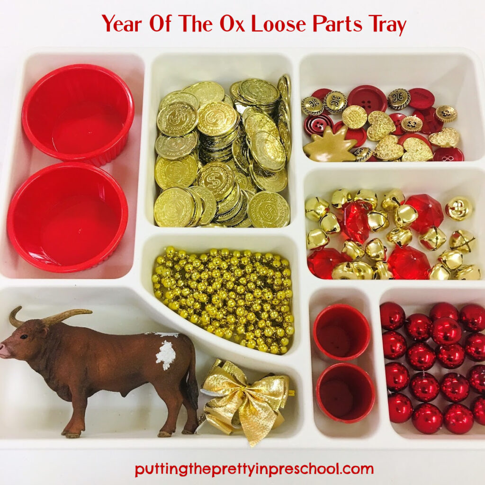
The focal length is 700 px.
1. Which is farther from the spot the photo was taken from, the pile of gold coin at column 223, row 156 or the gold ribbon bow?
Of the pile of gold coin at column 223, row 156 and the gold ribbon bow, the more distant from the viewpoint is the pile of gold coin.
2. 52 mm of clearance, enough for the pile of gold coin at column 223, row 156?
Nope.
3. What distance separates the gold coin at column 176, row 172 from the camera (mm)?
Along the camera's viewing axis, the gold coin at column 176, row 172 is 514 mm out.
